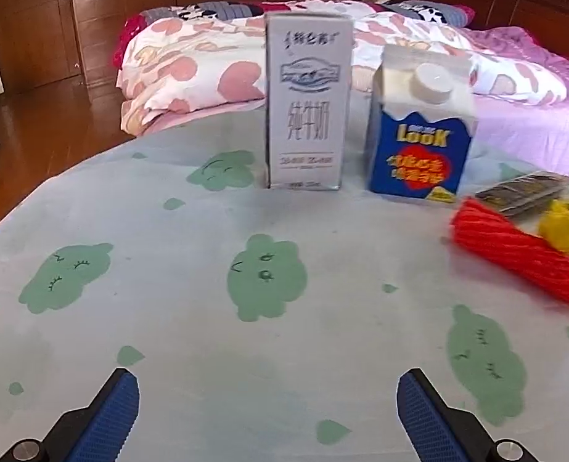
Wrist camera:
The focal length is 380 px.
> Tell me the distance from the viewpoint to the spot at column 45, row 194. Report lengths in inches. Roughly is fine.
11 inches
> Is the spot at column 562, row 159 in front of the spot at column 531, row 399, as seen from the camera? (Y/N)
N
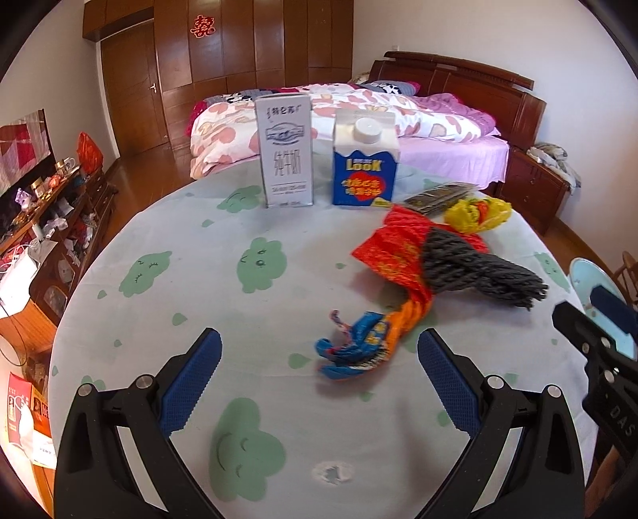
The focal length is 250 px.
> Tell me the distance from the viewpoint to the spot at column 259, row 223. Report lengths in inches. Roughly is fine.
10 inches
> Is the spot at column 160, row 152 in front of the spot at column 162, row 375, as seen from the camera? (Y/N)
N
